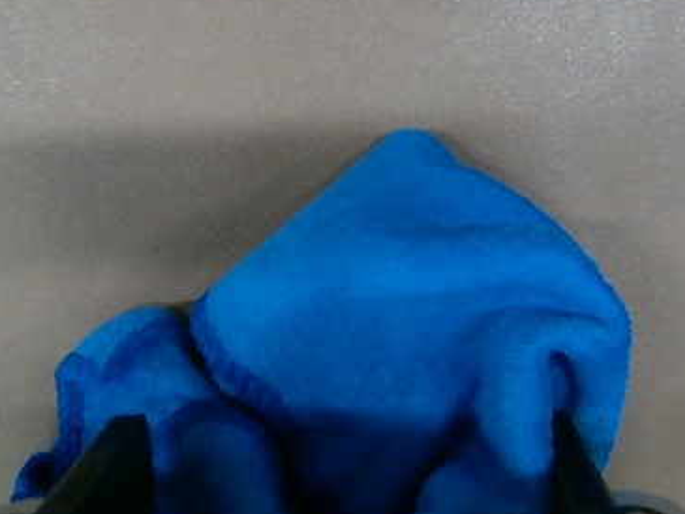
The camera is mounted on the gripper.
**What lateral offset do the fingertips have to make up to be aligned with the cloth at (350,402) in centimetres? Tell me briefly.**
That's 0.3 cm right.

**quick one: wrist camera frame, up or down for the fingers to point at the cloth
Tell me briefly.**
The gripper should go up.

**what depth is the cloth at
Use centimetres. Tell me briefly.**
13.7 cm from the camera.

